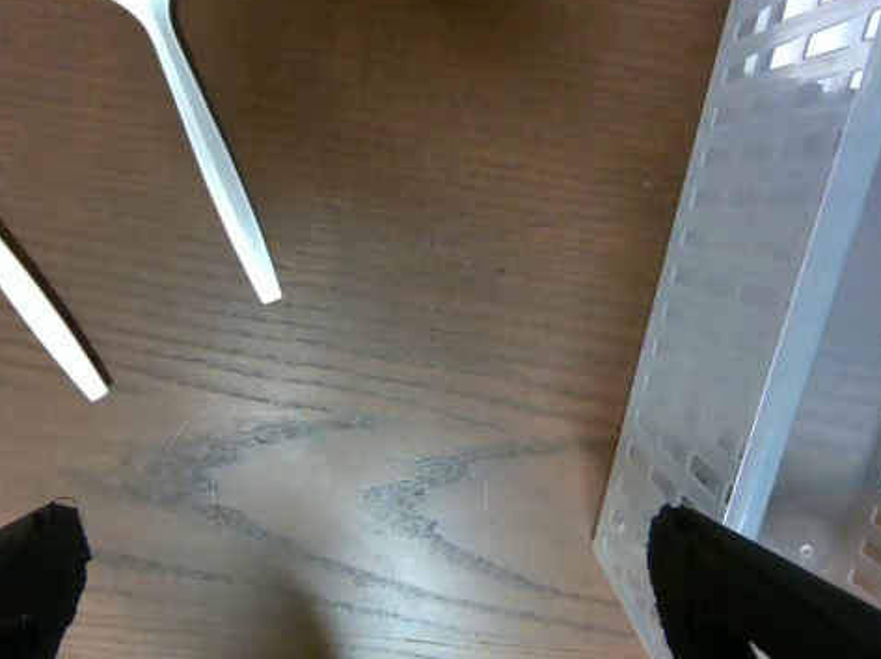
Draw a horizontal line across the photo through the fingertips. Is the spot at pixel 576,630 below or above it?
below
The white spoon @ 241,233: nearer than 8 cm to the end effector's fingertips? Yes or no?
no
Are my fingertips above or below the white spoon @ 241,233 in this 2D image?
below
